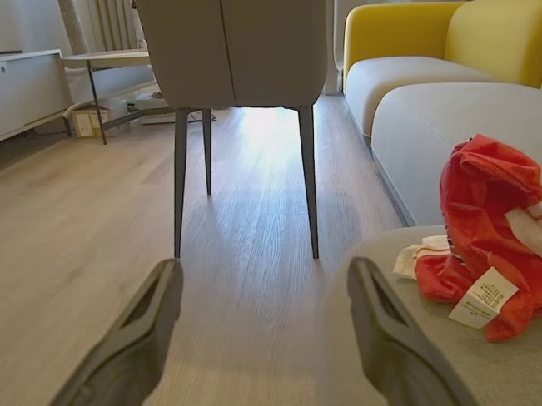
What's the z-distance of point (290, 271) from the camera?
About 1.042 m
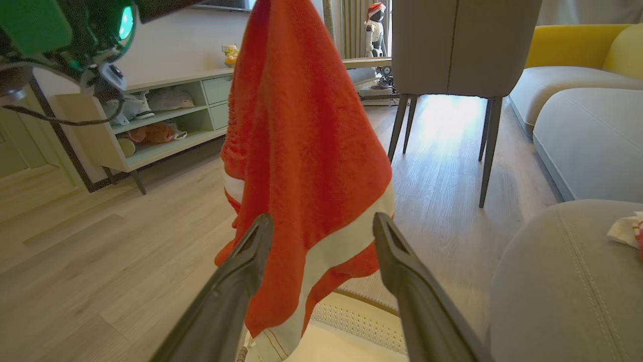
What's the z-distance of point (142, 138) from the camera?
About 1.392 m
